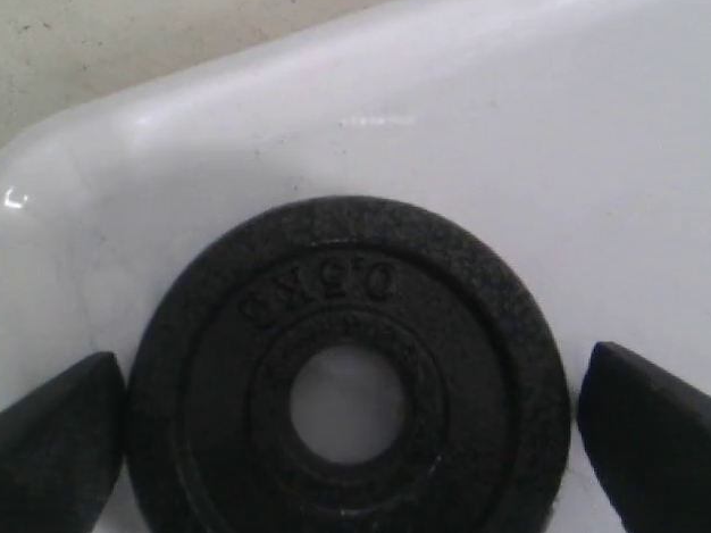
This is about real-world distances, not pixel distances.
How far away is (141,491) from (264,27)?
3.96 inches

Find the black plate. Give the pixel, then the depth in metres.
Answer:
(348,380), 0.120 metres

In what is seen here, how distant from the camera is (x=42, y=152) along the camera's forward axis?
12.0 cm

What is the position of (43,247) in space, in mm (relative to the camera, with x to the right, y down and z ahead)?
(-67, -4, 120)

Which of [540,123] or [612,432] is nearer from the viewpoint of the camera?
[612,432]

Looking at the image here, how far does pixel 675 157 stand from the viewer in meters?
0.13

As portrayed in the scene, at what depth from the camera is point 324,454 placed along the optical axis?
0.387ft

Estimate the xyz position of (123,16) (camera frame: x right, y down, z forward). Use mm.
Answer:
(-54, -58, 129)

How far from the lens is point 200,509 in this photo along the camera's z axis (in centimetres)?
10.6

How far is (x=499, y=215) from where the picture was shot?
12.9 centimetres

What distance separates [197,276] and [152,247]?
0.062ft

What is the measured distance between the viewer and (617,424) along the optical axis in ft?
0.35

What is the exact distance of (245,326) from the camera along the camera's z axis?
112 millimetres

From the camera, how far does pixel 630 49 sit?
132 mm

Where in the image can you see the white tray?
(446,132)

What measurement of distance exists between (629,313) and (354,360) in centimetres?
6.2

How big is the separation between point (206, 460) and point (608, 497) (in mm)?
79
